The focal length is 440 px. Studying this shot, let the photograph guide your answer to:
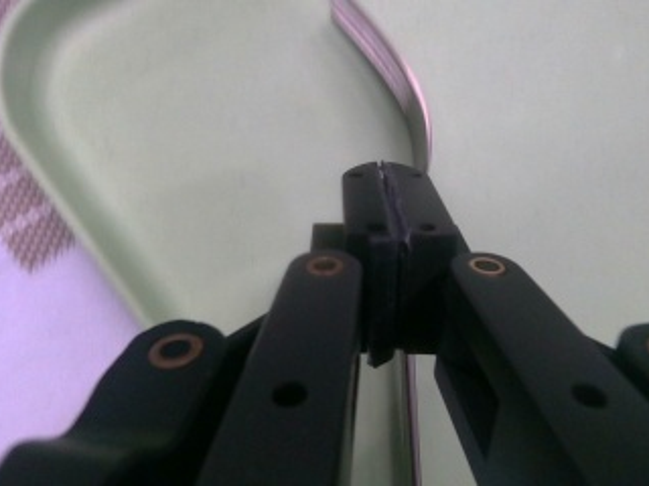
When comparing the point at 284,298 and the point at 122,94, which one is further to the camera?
the point at 122,94

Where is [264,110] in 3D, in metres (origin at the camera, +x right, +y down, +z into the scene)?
(-0.018, -0.040, 0.133)

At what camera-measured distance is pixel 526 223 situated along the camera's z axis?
5.47 inches

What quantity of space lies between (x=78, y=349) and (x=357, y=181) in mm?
92

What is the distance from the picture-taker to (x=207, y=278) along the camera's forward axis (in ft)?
0.423

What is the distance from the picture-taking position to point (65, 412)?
0.126 meters

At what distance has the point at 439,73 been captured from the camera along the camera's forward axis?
13.9cm

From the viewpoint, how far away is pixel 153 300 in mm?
125

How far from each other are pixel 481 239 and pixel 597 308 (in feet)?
0.151

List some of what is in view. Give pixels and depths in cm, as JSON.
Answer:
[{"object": "tray floor", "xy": [579, 122], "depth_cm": 14.3}, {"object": "strip", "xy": [418, 112], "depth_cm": 13.8}]

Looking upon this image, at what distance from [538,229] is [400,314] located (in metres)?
0.078

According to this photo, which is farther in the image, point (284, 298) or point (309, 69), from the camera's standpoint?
point (309, 69)

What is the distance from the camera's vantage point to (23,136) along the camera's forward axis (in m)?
0.121

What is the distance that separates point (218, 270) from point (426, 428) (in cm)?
7.9

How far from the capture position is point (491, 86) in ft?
0.461

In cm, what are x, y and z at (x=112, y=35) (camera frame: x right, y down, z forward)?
(-6.1, -6.0, 13.0)

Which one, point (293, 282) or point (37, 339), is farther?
point (37, 339)

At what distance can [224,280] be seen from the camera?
0.424 ft
